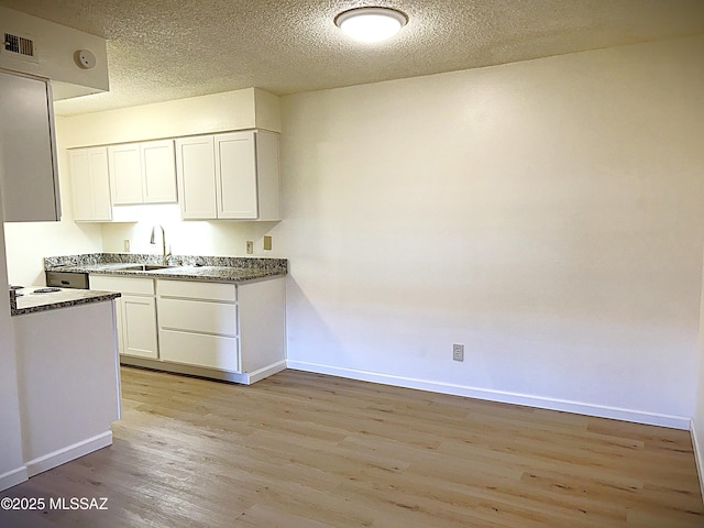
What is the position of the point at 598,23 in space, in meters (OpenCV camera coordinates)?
(1.31, -1.28, 2.74)

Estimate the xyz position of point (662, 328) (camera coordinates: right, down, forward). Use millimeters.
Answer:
(1888, 391, 3143)

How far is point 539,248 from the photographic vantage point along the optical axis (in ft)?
11.3

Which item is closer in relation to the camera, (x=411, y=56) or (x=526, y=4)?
(x=526, y=4)

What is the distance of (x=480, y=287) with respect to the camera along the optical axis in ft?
12.0

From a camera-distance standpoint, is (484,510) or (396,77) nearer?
(484,510)

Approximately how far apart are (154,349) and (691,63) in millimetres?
4369

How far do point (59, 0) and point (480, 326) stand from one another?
10.1 feet

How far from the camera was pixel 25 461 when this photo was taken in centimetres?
262

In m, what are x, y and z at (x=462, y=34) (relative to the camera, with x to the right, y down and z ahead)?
(0.62, -1.29, 2.90)

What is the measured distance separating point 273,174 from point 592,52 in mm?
2485

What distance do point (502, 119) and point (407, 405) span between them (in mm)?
2066

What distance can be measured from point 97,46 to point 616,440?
12.2 ft

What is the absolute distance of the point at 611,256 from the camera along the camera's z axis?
323 cm

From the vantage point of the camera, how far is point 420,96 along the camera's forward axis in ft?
12.3

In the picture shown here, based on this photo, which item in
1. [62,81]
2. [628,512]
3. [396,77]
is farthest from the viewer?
[396,77]

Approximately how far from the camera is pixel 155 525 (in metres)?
2.21

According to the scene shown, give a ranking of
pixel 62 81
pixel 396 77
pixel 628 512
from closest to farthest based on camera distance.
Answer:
1. pixel 628 512
2. pixel 62 81
3. pixel 396 77

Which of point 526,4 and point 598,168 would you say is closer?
point 526,4

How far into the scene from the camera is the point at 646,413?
10.6 ft

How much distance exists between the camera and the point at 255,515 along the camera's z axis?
7.48ft

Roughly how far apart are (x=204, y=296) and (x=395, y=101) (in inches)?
83.8

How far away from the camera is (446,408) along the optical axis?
11.6 ft
